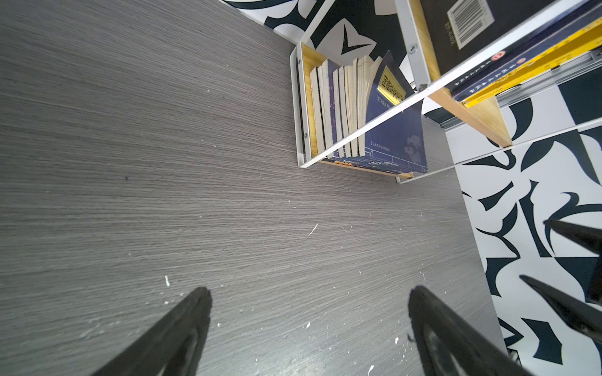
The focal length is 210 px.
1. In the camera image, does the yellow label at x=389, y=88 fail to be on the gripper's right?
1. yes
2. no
2.
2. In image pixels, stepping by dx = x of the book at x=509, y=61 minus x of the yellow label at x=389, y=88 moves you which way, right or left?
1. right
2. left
1.
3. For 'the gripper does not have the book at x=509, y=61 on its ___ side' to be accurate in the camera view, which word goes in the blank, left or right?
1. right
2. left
2.
